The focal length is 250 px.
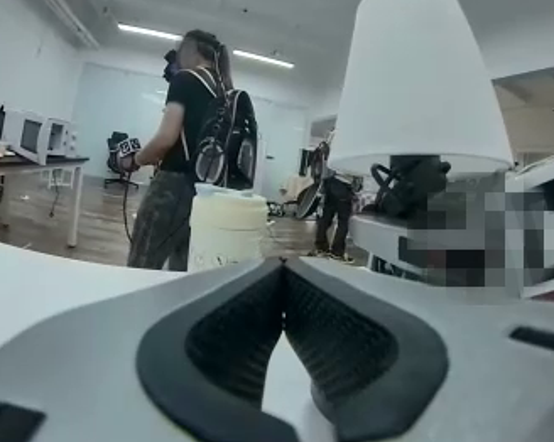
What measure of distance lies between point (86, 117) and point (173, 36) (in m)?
2.47

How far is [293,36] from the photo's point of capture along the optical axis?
4.17 m

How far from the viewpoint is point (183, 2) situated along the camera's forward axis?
10.699ft

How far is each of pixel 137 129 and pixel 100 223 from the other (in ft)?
9.25

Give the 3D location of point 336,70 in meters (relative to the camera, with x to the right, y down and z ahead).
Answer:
(1.272, -3.084, 4.539)

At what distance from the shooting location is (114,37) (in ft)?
12.51

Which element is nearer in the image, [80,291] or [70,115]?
[80,291]

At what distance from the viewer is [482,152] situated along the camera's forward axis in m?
0.13

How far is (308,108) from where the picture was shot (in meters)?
5.57

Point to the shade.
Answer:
[419, 88]

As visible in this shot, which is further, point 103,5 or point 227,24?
point 227,24

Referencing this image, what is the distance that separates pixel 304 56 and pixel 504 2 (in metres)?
4.33

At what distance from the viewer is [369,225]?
0.664ft

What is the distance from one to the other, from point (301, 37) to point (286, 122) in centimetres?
193.7

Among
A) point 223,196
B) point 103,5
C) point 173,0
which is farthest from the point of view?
point 173,0

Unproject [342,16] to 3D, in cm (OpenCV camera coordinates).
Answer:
(110.8, -333.9, 321.2)

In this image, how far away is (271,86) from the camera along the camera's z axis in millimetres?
5162

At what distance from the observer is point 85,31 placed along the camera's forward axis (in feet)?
9.36
